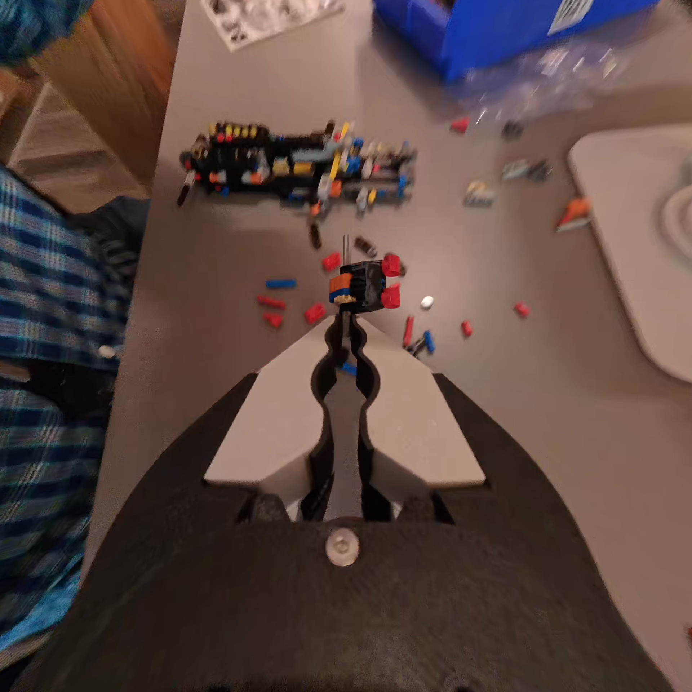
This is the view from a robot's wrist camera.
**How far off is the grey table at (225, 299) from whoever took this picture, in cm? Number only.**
23.7

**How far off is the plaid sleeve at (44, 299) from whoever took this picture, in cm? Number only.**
19.6

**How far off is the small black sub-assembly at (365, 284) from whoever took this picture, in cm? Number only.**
13.9

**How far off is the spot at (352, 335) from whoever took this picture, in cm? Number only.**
12.5

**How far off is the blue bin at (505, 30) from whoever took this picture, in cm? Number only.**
27.7

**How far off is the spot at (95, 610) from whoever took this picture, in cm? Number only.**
4.5

